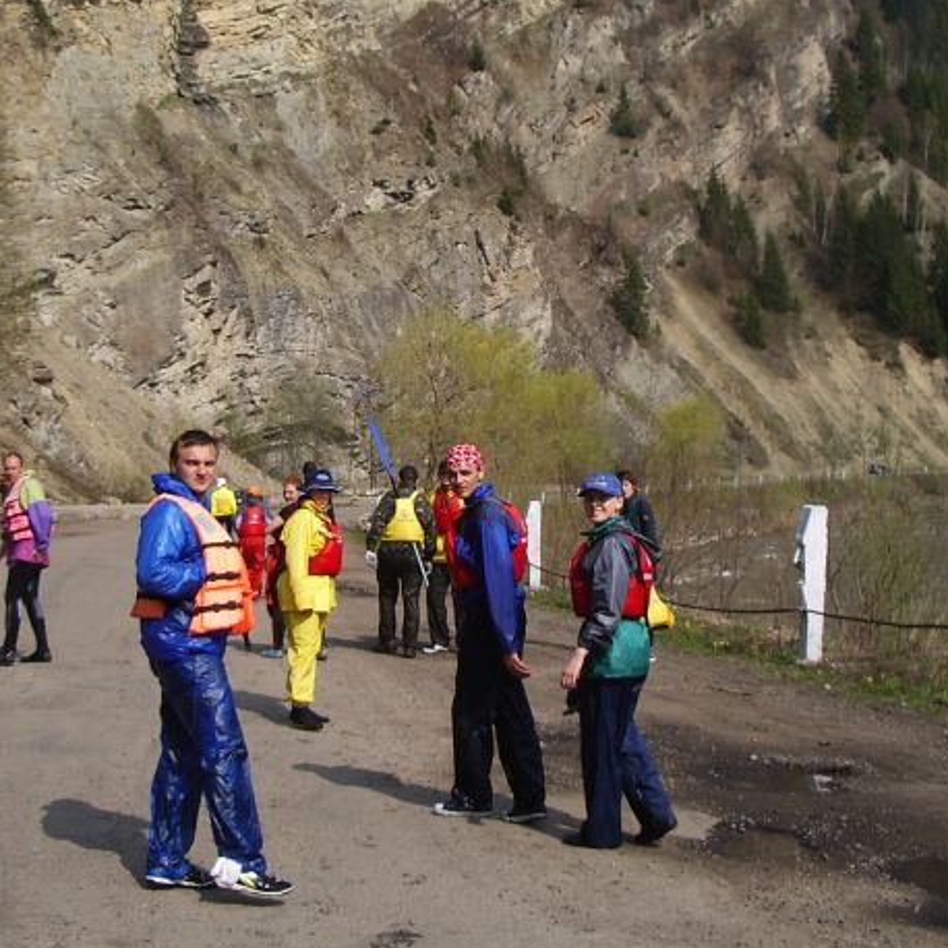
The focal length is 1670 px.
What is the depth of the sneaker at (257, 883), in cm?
627.0
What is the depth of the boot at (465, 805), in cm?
802.0
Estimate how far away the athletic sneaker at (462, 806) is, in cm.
802.0
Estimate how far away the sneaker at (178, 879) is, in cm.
655.0
